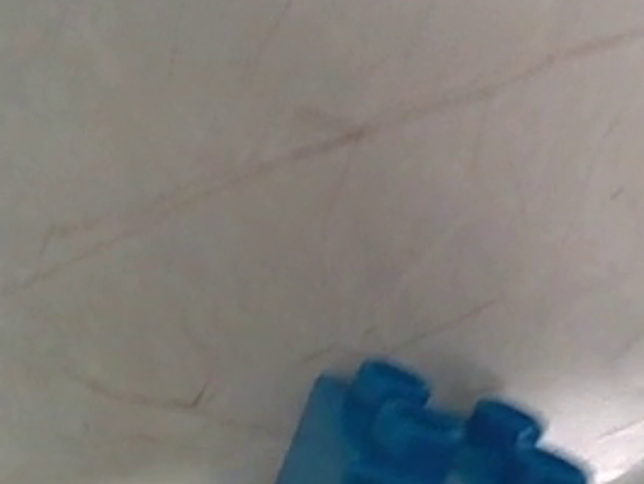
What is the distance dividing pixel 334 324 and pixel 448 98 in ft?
0.106

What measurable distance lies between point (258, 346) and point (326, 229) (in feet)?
0.056

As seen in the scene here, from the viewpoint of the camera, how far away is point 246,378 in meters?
0.123

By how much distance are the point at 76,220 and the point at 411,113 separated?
42 mm

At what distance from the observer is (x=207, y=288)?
12.1 cm

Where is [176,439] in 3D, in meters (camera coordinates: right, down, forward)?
(-0.018, 0.025, 0.124)

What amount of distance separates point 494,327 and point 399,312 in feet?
0.043

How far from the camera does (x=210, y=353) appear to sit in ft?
0.402

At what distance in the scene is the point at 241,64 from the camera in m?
0.117

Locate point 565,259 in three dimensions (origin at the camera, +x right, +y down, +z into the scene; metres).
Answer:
(0.032, 0.002, 0.125)

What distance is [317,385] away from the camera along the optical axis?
122 mm

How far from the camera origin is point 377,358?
0.409 feet

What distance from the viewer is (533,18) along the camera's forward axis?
11.9 centimetres

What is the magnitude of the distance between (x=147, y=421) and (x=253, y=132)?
0.038 meters

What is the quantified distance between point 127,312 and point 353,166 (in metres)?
0.033

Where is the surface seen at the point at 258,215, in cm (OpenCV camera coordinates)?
(-0.7, -0.3, 12.0)

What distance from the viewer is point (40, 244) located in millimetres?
118

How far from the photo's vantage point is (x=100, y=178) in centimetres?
11.8
